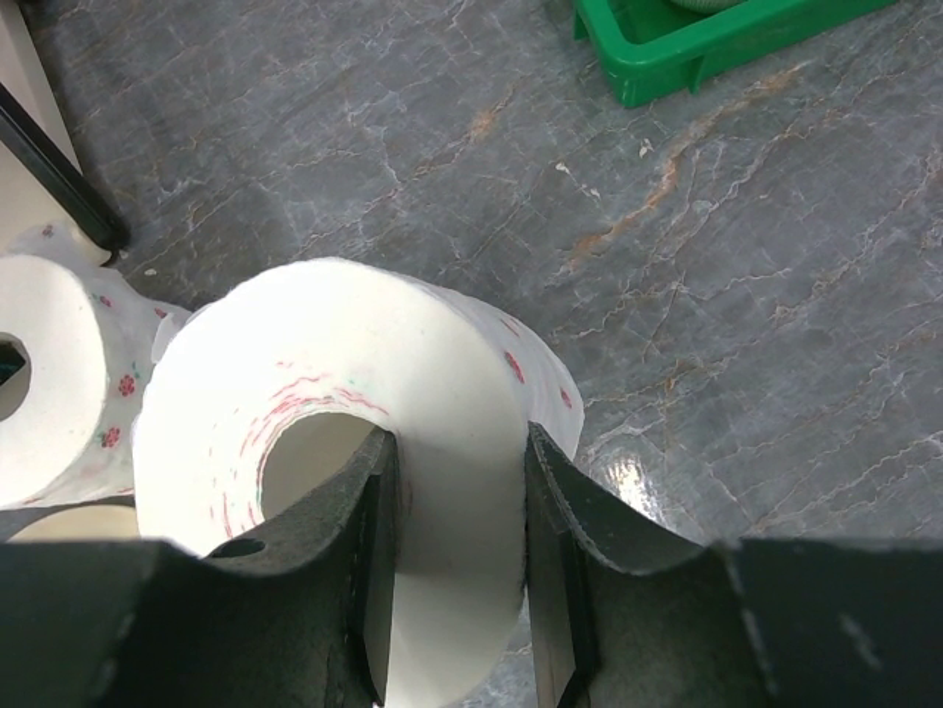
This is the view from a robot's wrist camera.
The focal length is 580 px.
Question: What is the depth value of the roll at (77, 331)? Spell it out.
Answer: Twenty-four centimetres

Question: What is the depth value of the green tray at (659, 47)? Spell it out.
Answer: Twenty-seven centimetres

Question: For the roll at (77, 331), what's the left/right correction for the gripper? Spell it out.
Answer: Left by sixteen centimetres

